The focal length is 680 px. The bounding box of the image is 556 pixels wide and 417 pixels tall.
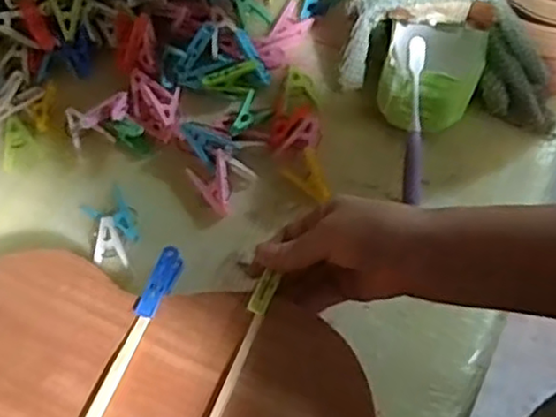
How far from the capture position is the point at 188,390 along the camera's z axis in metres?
0.461

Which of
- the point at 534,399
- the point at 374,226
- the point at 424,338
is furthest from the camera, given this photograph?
the point at 534,399

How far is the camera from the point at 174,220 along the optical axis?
1.936 ft

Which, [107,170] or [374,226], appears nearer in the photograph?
[374,226]

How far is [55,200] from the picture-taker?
593 millimetres

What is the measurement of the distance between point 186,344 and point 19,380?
4.64 inches

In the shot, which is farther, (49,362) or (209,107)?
(209,107)

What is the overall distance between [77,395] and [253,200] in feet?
0.719

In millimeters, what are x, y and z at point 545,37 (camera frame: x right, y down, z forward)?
(232, -149, 601)

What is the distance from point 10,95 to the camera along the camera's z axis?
61.1 cm

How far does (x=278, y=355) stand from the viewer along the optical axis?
0.467 m

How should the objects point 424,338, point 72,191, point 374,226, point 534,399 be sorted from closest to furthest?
point 374,226 → point 424,338 → point 72,191 → point 534,399

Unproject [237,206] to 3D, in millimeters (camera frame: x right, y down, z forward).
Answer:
(-35, -2, 589)

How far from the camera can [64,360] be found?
476 mm

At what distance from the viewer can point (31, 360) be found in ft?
1.561

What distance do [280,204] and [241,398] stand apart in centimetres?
19.0

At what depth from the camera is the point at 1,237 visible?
1.877ft

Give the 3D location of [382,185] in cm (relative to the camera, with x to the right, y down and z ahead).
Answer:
(9.1, -2.1, 60.3)

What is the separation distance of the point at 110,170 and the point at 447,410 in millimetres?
347

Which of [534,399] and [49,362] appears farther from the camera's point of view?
[534,399]

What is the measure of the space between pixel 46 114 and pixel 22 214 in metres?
0.104

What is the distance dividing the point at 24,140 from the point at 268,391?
1.089 ft

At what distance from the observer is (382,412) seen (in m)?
0.514
